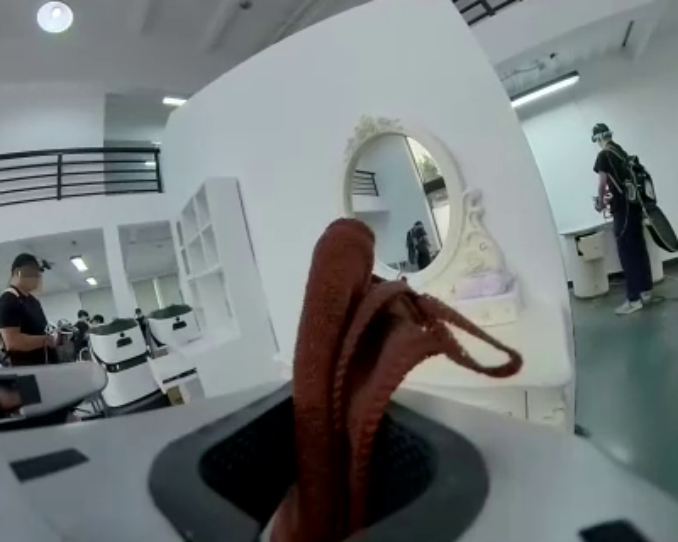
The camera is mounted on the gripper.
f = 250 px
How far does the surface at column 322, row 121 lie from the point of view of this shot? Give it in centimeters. around 109.0 centimeters
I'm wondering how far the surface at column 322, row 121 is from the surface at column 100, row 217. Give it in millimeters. around 3149 millimeters
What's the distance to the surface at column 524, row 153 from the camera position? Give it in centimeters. around 63.5 centimeters
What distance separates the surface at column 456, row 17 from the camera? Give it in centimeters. around 61.9 centimeters
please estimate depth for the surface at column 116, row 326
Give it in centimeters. around 207.0 centimeters
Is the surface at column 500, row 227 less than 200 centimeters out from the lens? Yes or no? yes
